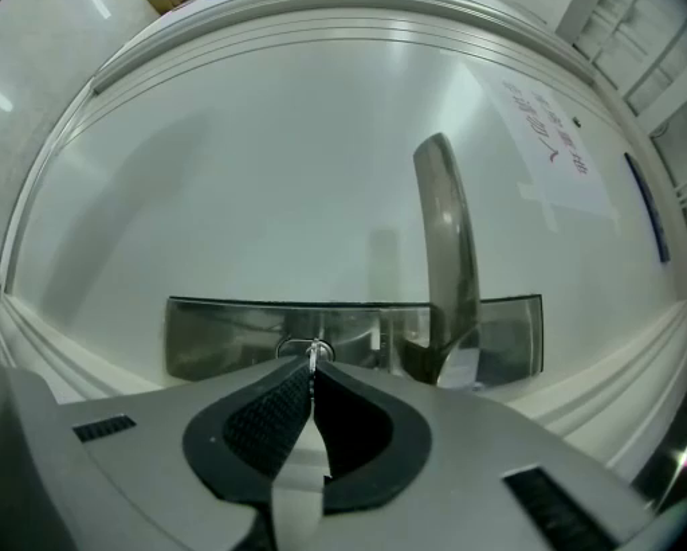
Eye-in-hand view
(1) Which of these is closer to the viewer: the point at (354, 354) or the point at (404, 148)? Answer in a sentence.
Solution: The nearer one is the point at (354, 354).
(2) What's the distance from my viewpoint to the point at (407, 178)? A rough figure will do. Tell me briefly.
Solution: Close to 7 in.
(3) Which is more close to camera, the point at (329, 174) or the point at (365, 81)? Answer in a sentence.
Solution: That's the point at (329, 174).
